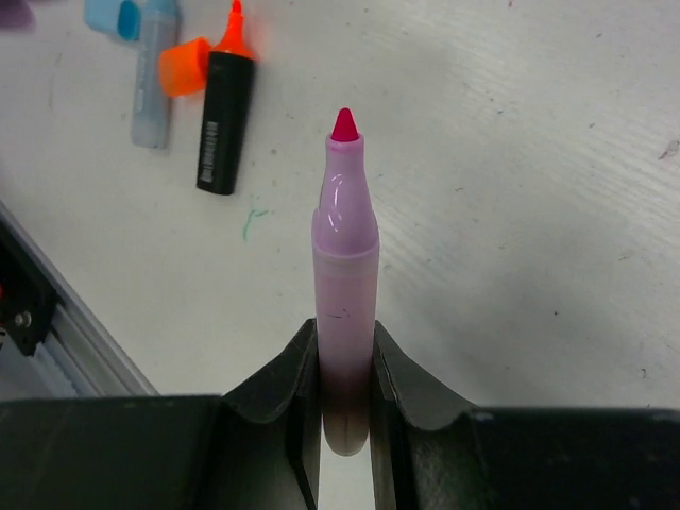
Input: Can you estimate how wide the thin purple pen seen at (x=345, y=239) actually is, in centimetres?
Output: 1.4 centimetres.
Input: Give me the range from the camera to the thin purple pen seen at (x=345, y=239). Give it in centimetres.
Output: 8.4 centimetres.
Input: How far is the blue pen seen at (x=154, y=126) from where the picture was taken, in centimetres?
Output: 25.3 centimetres.
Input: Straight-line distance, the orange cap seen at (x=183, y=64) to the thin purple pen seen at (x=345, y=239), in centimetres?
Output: 20.3 centimetres.
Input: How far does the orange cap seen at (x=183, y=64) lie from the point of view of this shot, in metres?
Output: 0.231 metres.
